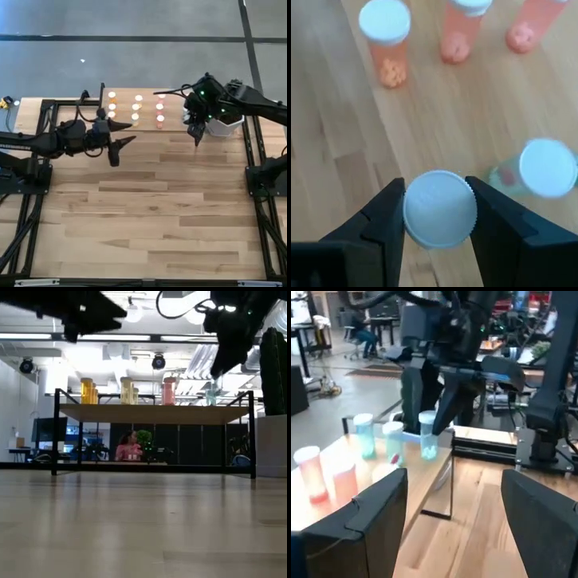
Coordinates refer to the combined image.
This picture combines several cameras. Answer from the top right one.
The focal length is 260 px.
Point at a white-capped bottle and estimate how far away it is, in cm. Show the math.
Pixel: (440, 209)
Edge pixels: (440, 170), (440, 248)
Apparent span = 248 - 170 = 78 px
Real span ~ 2.6 cm
Distance = focal length * real span / apparent span = 260 * 2.6 / 78 = 8.7 cm
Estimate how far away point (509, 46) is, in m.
0.200
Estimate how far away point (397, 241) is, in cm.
8.1
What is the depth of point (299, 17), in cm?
37.3
